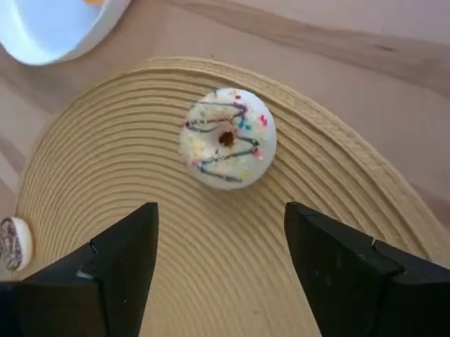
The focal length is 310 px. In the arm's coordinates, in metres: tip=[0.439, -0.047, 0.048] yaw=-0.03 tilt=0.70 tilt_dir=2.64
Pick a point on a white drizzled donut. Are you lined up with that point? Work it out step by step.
White drizzled donut: pixel (228, 139)
Going straight down, the gripper lands at: (281, 199)
Gap right in the image ≈ -0.020 m
Gap up in the image ≈ 0.029 m
Image right, in the arm's axes = (cos(yaw), sin(yaw)) = (cos(-0.03), sin(-0.03)) = (1.000, -0.030)
Image up, in the arm's axes = (-sin(yaw), cos(yaw)) = (0.030, 1.000)
Move = gap right · image right + gap up · image up = -0.020 · (1.000, -0.030) + 0.029 · (0.030, 1.000) = (-0.019, 0.030) m
Target = tip + move = (0.439, -0.047) + (-0.019, 0.030) = (0.420, -0.017) m
Length of the move = √((-0.019)² + 0.030²) = 0.036 m
Lined up (within 0.02 m)? 0.036 ≥ 0.02, so no
